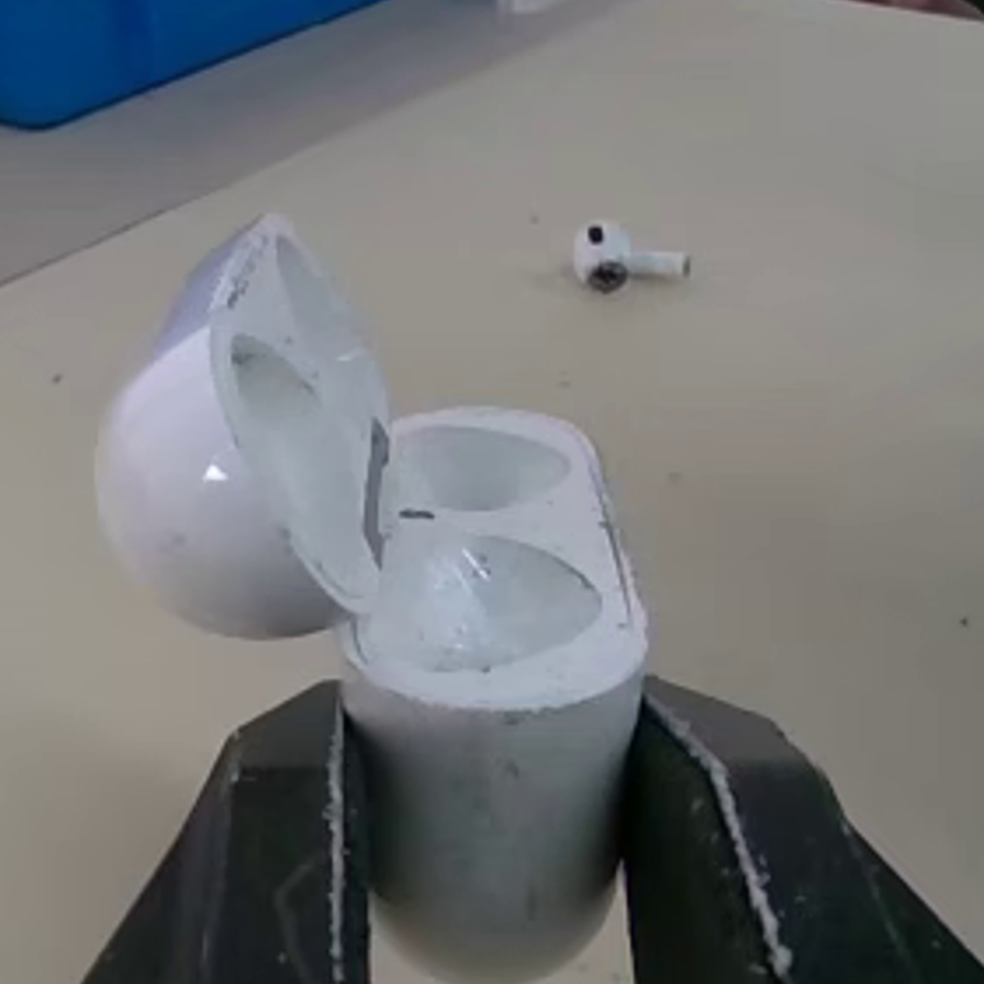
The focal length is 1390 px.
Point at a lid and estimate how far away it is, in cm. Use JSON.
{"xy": [295, 369], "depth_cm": 9.4}
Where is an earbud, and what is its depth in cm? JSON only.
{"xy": [607, 257], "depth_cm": 33.3}
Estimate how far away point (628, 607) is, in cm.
9.0
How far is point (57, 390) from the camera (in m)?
0.29
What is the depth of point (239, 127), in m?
0.43
